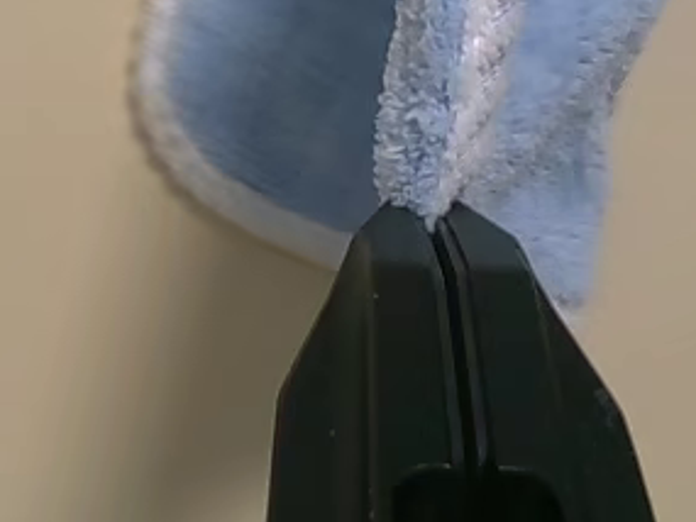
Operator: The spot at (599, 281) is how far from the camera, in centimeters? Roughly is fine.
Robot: 23 cm.
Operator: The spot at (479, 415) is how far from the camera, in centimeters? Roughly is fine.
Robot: 9 cm.
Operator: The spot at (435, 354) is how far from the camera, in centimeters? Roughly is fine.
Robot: 9 cm.
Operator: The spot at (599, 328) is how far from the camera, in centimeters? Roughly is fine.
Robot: 23 cm.
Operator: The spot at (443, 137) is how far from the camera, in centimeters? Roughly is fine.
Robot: 12 cm.
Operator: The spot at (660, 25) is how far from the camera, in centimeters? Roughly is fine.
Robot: 23 cm.
